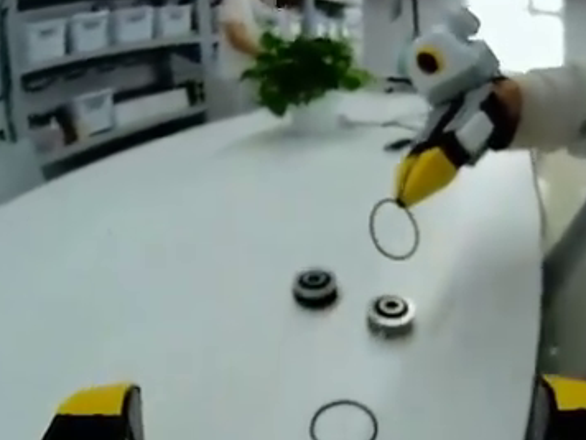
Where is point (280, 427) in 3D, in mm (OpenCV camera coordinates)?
(-12, 137, 203)

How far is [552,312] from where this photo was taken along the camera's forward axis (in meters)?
0.290

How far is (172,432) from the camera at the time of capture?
201mm

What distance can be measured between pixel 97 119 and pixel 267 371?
7.844 feet

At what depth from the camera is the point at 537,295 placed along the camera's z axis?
0.279 metres

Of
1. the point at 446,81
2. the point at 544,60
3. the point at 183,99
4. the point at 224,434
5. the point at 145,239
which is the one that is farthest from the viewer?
the point at 544,60

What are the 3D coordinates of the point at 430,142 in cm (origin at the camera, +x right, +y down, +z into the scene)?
(11.6, -6.7, 27.7)

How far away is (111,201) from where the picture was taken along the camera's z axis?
63.7cm

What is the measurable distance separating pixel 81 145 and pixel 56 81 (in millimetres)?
691

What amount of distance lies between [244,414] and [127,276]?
0.251 meters

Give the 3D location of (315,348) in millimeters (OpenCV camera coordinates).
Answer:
(16, 103, 267)

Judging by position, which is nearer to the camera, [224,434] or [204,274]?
[224,434]

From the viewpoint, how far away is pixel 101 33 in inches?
69.32

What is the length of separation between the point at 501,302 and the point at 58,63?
2.265 m

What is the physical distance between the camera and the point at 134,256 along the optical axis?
1.413 ft

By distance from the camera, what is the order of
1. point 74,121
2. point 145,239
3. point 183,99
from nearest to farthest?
point 145,239 < point 74,121 < point 183,99

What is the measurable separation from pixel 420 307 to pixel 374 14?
18.659 ft

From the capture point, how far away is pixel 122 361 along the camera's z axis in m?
0.264

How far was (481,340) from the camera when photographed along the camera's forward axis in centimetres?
24.6

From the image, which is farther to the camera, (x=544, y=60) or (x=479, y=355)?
(x=544, y=60)

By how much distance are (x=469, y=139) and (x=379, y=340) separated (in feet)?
0.574

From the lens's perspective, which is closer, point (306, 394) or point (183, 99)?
point (306, 394)

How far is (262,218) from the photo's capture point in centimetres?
50.0
